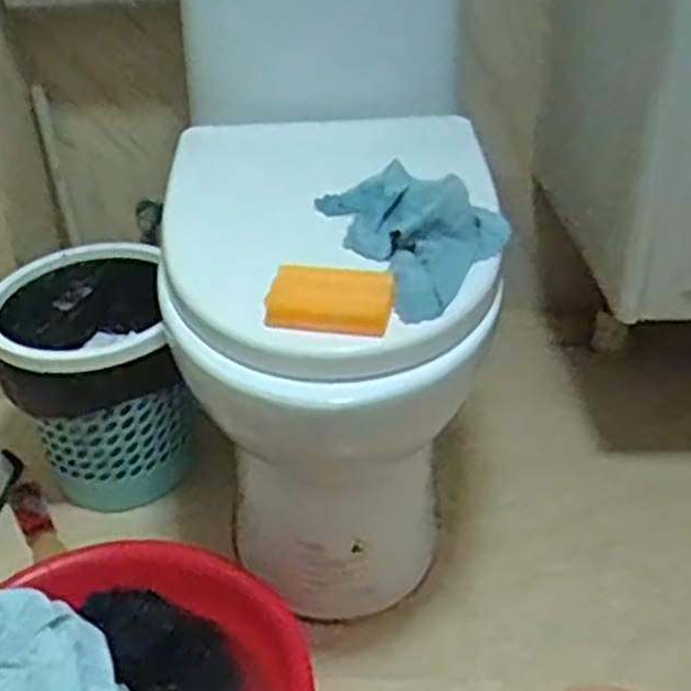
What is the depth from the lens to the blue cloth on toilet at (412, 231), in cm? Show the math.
Edge pixels: (344, 191), (440, 316)
Actual size across the view ≈ 15.2 cm
Apparent size = sqrt((440 - 344)^2 + (316 - 191)^2) = 158 px
Focal length ≈ 890 px
Distance = focal length * actual size / apparent size = 890 * 15.2 / 158 = 85.6 cm
